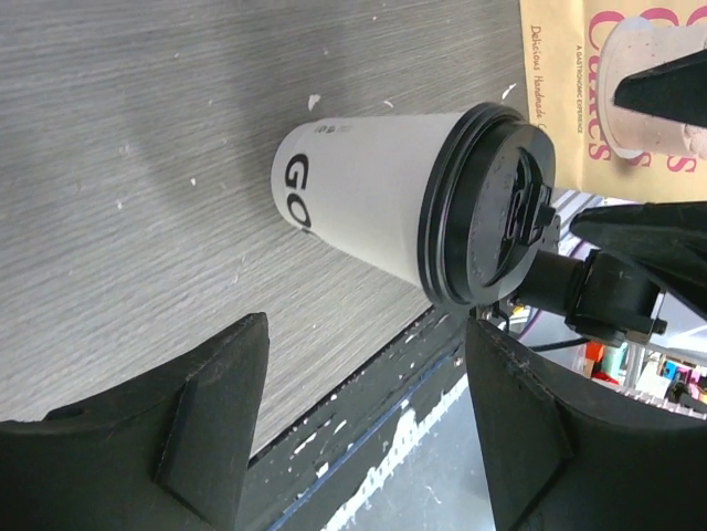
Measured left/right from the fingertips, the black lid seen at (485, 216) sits 5 centimetres to the right.
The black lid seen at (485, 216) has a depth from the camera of 19 centimetres.
